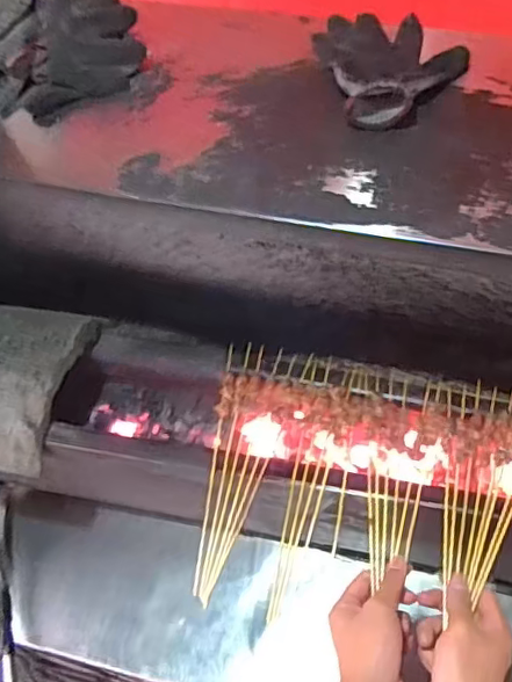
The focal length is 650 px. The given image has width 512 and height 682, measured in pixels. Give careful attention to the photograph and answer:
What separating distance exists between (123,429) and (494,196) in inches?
20.37

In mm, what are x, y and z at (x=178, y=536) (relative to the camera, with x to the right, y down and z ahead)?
(-102, 267, 889)

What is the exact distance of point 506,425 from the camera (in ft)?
2.183

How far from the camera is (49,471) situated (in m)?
0.857

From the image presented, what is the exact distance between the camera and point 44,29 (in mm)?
763

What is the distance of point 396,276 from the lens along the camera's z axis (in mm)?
784

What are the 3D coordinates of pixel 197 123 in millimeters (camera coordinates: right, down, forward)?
(-59, -235, 734)

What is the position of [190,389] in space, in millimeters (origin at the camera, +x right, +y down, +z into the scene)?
(-81, 64, 862)

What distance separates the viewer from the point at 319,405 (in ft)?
2.372

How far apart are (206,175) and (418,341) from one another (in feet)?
1.255

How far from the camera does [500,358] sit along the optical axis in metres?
0.831

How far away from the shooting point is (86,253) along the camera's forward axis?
3.069 feet

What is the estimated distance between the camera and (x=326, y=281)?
84.0 cm

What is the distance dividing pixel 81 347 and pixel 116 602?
0.334 m

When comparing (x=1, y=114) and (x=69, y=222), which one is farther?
(x=69, y=222)

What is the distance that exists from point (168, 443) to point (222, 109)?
39.5 centimetres

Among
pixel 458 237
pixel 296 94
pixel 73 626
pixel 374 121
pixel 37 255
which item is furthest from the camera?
pixel 37 255

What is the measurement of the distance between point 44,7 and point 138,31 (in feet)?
0.319

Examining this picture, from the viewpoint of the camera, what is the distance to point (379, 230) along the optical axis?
2.023 feet

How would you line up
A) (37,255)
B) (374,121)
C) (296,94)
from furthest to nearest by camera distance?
1. (37,255)
2. (296,94)
3. (374,121)

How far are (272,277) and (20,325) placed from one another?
1.051ft

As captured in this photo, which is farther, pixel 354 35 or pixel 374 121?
pixel 354 35

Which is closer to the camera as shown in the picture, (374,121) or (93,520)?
(374,121)
